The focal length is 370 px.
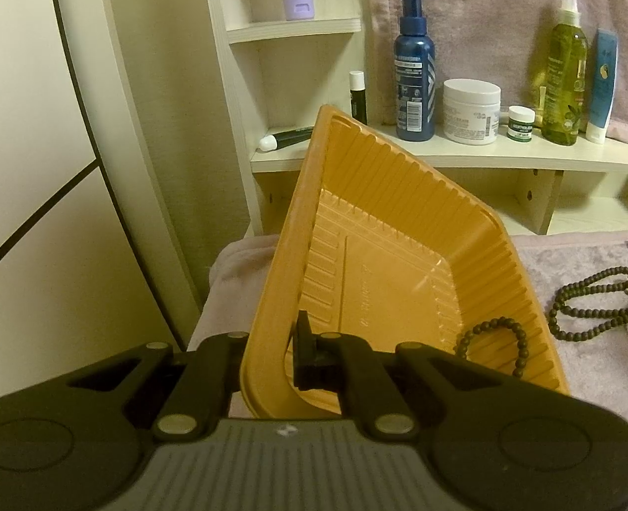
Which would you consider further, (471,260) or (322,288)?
(471,260)

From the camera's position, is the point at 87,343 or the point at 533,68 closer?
the point at 533,68

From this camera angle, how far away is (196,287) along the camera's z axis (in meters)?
0.600

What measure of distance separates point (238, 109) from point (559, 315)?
35.6 cm

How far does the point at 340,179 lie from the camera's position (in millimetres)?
307

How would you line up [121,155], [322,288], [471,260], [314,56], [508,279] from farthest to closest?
1. [121,155]
2. [314,56]
3. [471,260]
4. [508,279]
5. [322,288]

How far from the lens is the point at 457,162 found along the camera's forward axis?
1.098 feet

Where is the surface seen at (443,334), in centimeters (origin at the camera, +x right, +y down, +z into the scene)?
(10.1, 6.2, 27.1)

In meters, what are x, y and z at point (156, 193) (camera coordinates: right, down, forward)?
(-0.212, -0.082, 0.457)

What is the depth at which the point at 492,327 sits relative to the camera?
0.255 m

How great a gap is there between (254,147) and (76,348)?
0.321m

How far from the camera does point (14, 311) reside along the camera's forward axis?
0.902 feet

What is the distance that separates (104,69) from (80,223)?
7.50 inches

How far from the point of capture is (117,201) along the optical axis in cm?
46.0

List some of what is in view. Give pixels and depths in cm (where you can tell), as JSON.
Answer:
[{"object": "green oil bottle", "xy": [564, 77], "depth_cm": 29.5}, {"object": "white jar", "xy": [470, 112], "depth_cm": 32.3}, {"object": "blue spray bottle", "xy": [415, 77], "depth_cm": 31.6}, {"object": "orange plastic tray", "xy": [395, 236], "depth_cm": 32.7}, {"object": "blue tube", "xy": [601, 87]}, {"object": "small green jar", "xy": [521, 125], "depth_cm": 33.6}]

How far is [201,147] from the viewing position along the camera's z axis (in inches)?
17.70

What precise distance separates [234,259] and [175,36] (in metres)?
0.274

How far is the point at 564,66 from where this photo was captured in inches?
11.41
